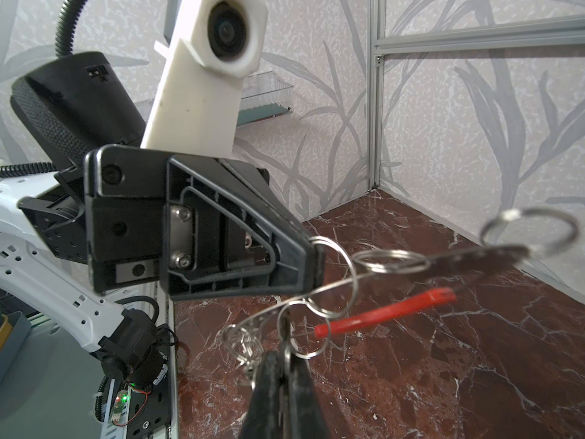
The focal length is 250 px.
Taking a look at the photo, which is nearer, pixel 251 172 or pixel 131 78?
pixel 251 172

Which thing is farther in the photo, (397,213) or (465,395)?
(397,213)

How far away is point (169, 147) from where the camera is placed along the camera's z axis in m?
0.131

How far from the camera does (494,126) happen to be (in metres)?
0.526

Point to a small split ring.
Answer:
(304, 356)

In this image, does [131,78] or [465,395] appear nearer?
[465,395]

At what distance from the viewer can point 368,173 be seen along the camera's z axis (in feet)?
2.962

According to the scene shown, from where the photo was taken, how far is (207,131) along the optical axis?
0.139m

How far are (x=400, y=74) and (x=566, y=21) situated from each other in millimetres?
336

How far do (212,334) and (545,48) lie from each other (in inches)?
30.16

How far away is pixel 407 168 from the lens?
2.525ft

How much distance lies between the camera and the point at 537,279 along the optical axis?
50.6 cm

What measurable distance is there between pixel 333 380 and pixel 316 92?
0.649 m

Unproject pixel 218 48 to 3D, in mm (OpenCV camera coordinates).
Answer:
(-35, -74, 113)

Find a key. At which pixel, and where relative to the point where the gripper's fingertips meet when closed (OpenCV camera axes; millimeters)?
[285, 334], offset (3, -5, 13)

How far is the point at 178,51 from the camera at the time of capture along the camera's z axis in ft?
0.358

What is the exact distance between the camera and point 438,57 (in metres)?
0.574

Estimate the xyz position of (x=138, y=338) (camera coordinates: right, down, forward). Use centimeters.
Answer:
(-25.3, 18.2, 39.1)

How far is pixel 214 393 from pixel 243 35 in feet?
1.631
